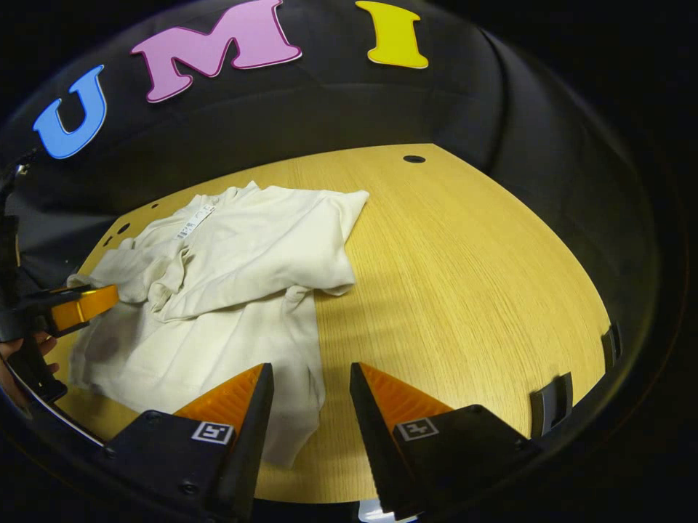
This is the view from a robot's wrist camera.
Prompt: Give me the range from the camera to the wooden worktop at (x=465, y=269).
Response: 26.6 cm

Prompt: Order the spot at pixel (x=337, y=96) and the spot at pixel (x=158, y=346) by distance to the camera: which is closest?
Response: the spot at pixel (x=158, y=346)

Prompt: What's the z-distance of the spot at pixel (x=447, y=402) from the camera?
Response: 15.8 cm

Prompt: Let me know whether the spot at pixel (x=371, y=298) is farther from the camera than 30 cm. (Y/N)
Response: N

